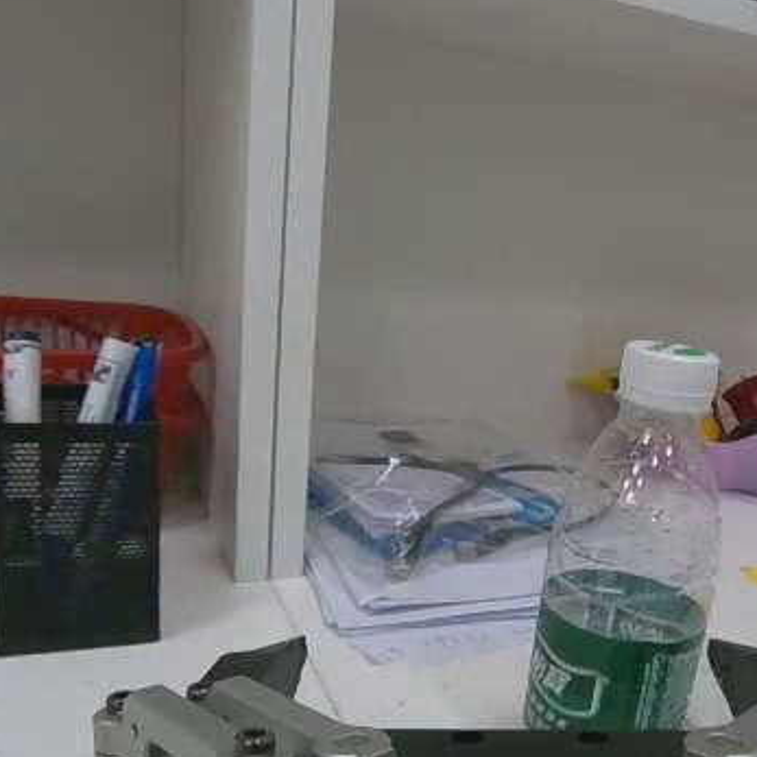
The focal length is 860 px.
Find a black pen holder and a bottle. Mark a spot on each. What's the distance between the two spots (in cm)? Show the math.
Black pen holder: at (73, 498), depth ≈ 36.9 cm
Bottle: at (635, 542), depth ≈ 28.5 cm
Offset in the image plane ≈ 22.7 cm
Depth offset = 36.9 − 28.5 = 8.4 cm
Total distance = √(offset in the image plane² + depth offset²) = √(22.7² + 8.4²) = 24.2 cm
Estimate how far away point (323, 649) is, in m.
0.415
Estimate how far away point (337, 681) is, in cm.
38.9
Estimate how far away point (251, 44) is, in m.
0.390
